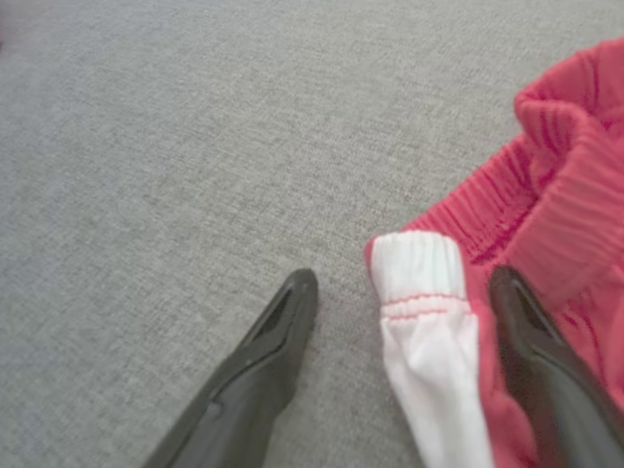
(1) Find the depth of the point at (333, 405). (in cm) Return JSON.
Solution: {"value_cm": 9.1}
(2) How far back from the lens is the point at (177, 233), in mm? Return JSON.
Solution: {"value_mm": 134}
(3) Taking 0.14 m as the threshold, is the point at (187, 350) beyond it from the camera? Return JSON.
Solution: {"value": false}
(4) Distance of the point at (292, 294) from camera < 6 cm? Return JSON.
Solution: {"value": false}
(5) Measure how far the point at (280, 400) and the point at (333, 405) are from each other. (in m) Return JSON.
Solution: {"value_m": 0.012}
